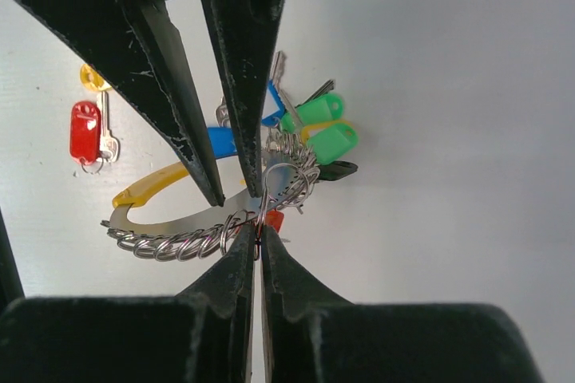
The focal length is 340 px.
Relative to my fingers, the red-tagged key @ (x=85, y=115) is on my left.
The z-distance from the camera to the red-tagged key @ (x=85, y=115) is 256 millimeters.
